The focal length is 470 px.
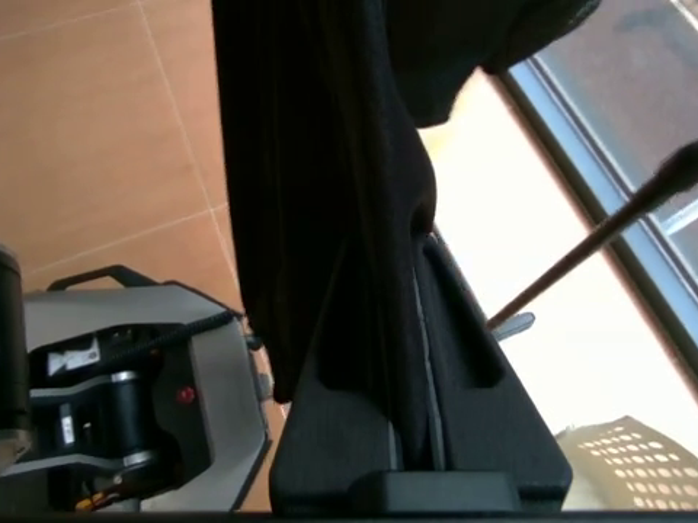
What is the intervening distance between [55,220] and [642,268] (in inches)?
57.99

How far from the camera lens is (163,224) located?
46.68 inches

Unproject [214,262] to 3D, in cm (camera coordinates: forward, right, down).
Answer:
(115.4, -32.8, 0.2)

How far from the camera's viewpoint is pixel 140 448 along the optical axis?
836mm

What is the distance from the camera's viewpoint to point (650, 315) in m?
1.139

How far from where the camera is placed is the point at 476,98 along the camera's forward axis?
1359 millimetres

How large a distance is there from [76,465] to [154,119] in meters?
0.899

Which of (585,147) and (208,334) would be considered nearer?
(208,334)

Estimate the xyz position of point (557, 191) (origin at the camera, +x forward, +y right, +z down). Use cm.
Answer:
(125.6, 56.1, -19.0)

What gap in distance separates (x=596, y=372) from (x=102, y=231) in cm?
124.7

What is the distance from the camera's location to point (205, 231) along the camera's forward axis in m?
1.181

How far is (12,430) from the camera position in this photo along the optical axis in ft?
1.176

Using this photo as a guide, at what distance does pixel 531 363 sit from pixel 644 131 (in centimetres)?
63.5

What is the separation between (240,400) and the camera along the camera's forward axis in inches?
32.64

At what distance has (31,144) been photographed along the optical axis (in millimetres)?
1258

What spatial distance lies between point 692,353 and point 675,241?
0.287 metres

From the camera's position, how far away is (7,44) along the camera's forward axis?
1370 mm

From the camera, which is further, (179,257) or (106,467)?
(179,257)

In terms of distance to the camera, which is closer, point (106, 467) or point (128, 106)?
point (106, 467)

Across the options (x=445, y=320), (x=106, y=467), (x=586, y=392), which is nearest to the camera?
(x=445, y=320)

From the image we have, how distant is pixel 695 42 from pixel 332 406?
1.194 metres

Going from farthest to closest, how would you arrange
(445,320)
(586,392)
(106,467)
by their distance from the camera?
(586,392) > (106,467) > (445,320)

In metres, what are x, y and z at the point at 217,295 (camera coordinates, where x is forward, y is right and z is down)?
(1.128, -0.314, 0.082)
